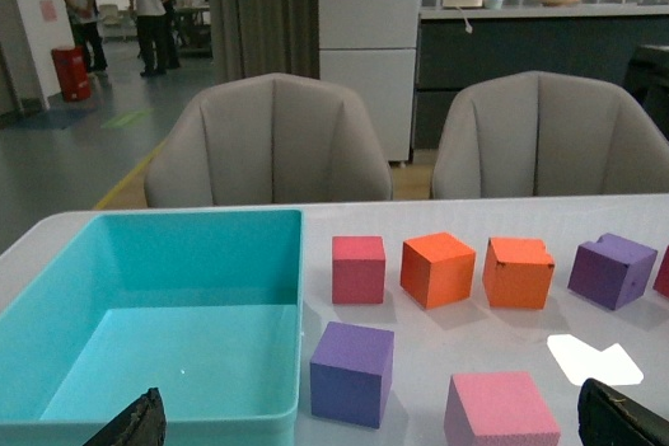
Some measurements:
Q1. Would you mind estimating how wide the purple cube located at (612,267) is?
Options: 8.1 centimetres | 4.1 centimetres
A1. 8.1 centimetres

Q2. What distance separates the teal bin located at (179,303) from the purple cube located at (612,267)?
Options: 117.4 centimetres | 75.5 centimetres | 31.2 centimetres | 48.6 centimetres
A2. 48.6 centimetres

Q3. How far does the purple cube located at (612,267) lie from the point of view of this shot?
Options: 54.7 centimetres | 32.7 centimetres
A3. 54.7 centimetres

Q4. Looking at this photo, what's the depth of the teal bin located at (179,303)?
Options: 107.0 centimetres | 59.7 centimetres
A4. 59.7 centimetres

